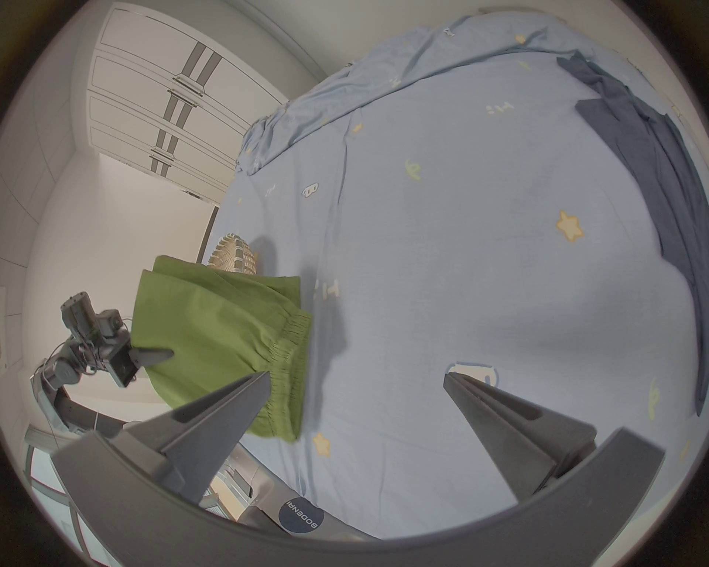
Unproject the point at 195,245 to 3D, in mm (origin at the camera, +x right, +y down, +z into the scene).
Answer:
(-2714, -651, 2646)

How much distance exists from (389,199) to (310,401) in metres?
0.334

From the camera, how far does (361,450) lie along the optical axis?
201mm

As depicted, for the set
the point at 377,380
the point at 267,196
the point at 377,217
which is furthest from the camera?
the point at 267,196

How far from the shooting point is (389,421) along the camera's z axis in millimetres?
196

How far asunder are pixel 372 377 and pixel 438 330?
0.099 metres

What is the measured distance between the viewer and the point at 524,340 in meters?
0.145

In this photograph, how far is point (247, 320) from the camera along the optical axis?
0.221 meters

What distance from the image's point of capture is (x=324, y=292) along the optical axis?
0.986 ft

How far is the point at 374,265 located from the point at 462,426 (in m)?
0.220

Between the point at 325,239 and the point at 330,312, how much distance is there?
130mm

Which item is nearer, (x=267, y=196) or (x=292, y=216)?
(x=292, y=216)

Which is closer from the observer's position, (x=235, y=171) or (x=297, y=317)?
(x=297, y=317)

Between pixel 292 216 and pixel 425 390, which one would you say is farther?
pixel 292 216

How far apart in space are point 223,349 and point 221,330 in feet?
0.097

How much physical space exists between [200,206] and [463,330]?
3943 millimetres

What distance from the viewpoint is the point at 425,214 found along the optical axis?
237 mm

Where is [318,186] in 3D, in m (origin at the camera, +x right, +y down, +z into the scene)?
(-0.078, -0.213, 0.389)

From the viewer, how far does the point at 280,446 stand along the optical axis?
0.273 meters

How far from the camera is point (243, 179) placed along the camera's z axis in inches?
31.57

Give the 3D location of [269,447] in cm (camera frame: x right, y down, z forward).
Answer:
(-16.7, 32.6, 28.6)

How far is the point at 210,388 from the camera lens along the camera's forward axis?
200 millimetres

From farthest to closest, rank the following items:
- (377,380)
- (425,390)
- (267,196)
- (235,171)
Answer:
(235,171)
(267,196)
(377,380)
(425,390)
